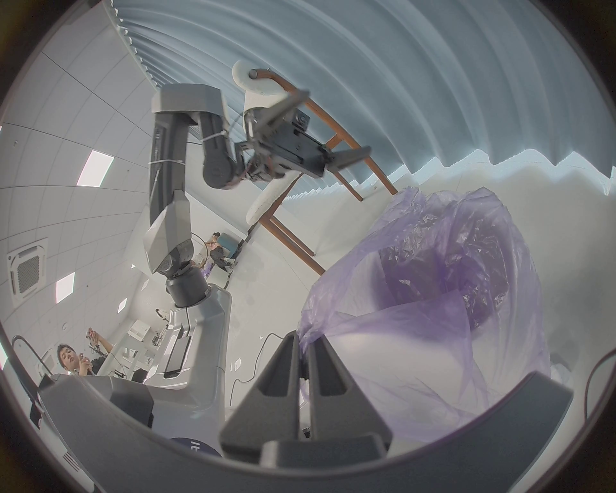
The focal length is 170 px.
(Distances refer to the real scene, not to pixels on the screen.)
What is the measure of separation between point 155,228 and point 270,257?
1.448 m

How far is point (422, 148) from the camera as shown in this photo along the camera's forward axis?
0.550 meters

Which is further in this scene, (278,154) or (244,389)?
(244,389)

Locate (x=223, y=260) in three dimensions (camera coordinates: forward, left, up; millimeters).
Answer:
(3253, 1763, -283)

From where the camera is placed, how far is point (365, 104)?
1.620 ft

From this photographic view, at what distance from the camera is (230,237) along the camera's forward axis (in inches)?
151.87

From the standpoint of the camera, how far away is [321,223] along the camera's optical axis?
118.0cm

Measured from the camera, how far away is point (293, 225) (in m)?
1.631

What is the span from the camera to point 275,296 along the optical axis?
3.566 ft

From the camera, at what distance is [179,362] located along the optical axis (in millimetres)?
181

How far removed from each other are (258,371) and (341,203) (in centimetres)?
113.1

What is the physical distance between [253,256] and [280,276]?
1314mm

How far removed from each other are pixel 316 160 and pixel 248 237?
379.7cm

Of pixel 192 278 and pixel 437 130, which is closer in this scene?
pixel 192 278

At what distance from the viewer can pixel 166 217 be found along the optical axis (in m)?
0.228

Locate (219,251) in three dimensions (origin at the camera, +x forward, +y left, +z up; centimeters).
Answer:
(338.4, 192.7, -10.7)

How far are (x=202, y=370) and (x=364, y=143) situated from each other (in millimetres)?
973

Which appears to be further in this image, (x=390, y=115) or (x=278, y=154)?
(x=390, y=115)

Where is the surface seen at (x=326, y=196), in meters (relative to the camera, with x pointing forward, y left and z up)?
(1.396, -0.164, 0.427)

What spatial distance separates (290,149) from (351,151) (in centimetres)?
7.7

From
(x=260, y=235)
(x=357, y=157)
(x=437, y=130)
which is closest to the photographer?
(x=357, y=157)

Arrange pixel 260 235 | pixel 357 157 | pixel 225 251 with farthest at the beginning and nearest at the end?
1. pixel 225 251
2. pixel 260 235
3. pixel 357 157

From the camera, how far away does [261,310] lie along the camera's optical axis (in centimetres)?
112.8
